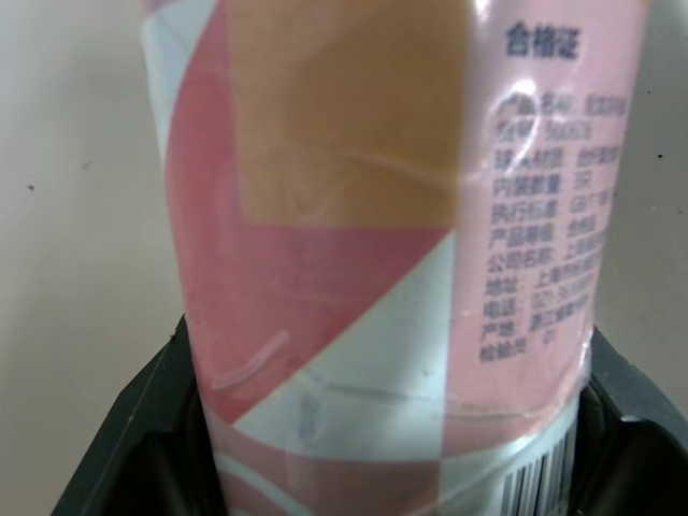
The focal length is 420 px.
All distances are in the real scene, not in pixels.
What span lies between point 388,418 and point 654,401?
4.0 centimetres

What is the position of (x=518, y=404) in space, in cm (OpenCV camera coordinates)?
(2.3, 1.9, 5.6)

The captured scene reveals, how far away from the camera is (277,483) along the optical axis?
0.057 m

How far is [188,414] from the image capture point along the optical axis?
0.201ft

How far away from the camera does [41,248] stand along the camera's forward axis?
0.128 meters

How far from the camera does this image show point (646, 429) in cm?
5.8

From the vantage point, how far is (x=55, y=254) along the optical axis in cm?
12.7

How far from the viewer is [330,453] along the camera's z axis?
2.17 inches

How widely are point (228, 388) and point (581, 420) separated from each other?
5.2 centimetres

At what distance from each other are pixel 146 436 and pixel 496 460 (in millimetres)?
48

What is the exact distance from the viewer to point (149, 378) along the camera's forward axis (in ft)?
0.216

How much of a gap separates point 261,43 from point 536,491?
7.0cm

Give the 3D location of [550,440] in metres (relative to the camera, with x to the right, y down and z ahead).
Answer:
(0.029, 0.026, 0.059)

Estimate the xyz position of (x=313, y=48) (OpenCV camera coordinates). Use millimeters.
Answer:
(-4, -24, 47)

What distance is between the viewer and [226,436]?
0.199ft

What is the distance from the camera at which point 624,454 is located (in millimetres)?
60
